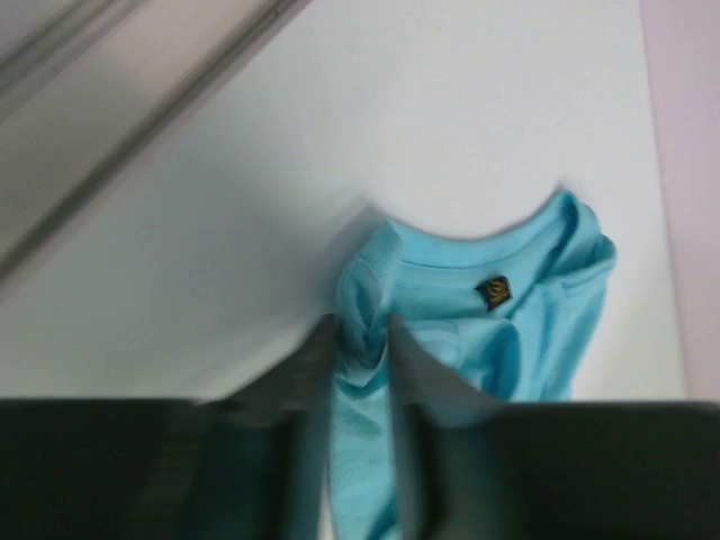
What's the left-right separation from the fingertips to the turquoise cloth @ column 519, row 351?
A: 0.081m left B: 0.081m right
B
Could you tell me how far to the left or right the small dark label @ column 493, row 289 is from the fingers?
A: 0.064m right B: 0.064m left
A
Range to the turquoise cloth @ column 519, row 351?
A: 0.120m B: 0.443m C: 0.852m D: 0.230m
D
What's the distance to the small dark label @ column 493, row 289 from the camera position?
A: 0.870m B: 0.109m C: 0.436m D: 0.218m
D
